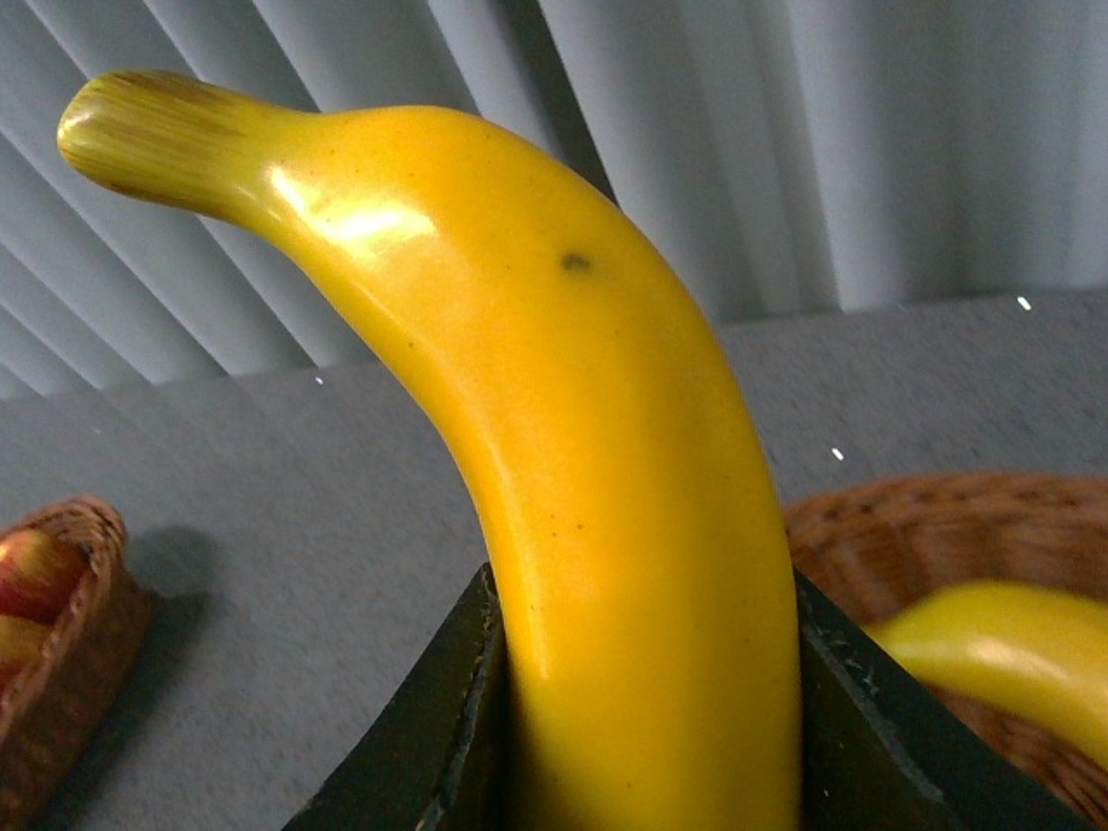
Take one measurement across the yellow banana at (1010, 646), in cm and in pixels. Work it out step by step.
Actual size ≈ 3.9 cm
Opposite edges: (984, 702), (1039, 586)
Size in the image = √((1039 − 984)² + (702 − 586)²) = 128 px
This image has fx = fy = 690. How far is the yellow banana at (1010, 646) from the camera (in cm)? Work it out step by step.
Depth = focal length × actual size ÷ size in the image = 690 × 3.9 ÷ 128 = 21.0 cm
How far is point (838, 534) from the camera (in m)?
0.232
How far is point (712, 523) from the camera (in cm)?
7.2
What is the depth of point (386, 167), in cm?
8.1
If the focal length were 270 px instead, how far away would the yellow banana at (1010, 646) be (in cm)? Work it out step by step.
Depth = focal length × actual size ÷ size in the image = 270 × 3.9 ÷ 128 = 8.2 cm
